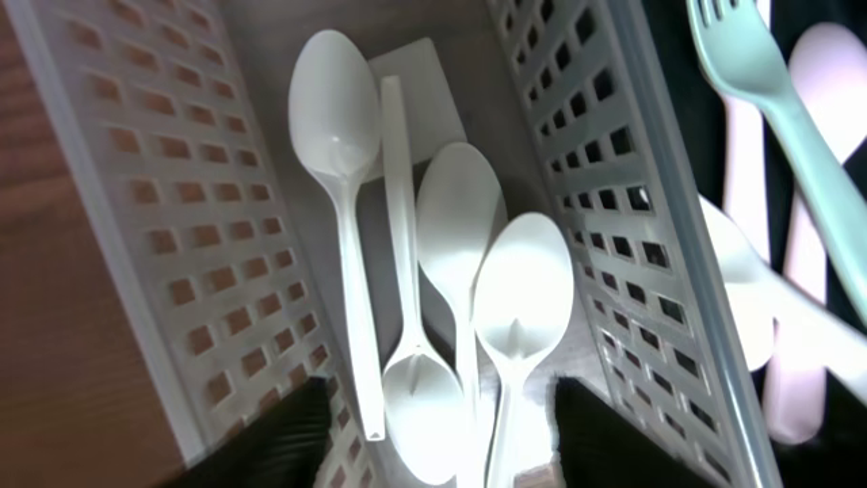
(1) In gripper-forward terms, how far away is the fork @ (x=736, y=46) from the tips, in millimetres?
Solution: Roughly 96 mm ahead of the tips.
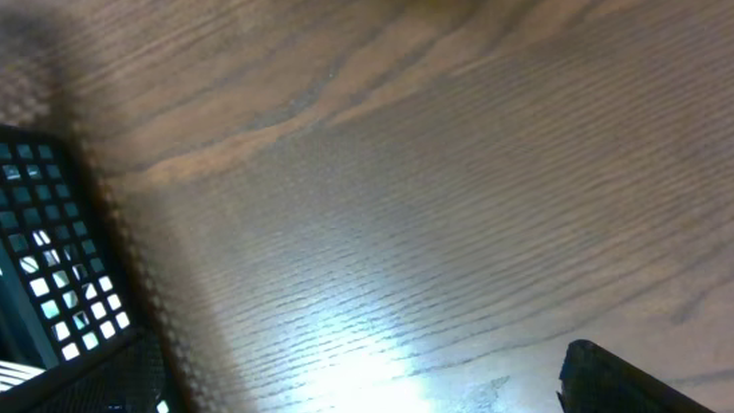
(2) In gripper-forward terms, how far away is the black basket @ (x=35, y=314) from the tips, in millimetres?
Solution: Roughly 91 mm ahead of the tips.
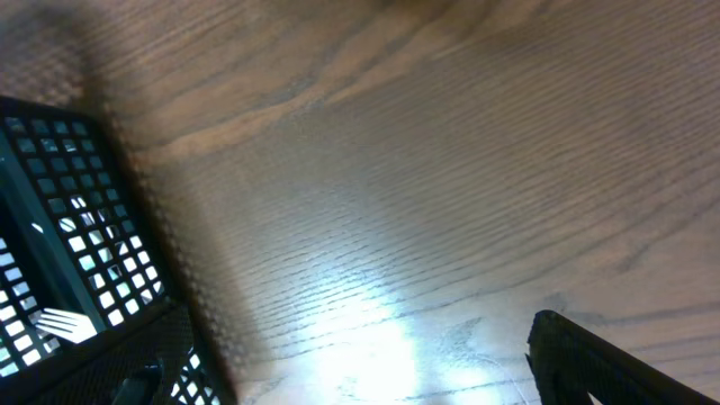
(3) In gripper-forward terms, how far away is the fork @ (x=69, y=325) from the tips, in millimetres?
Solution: Roughly 139 mm ahead of the tips.
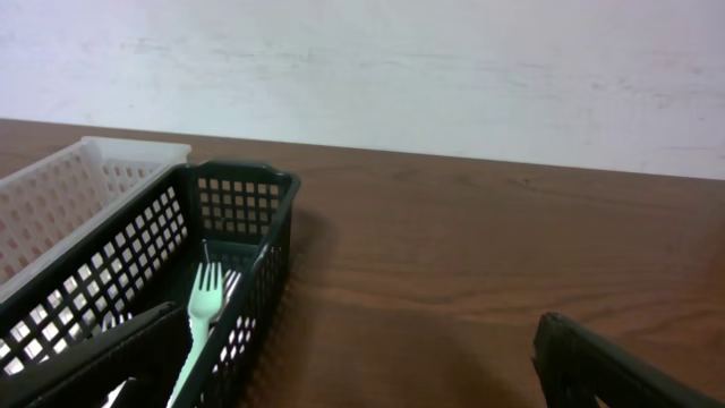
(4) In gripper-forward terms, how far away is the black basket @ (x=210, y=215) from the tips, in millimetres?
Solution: Roughly 260 mm ahead of the tips.
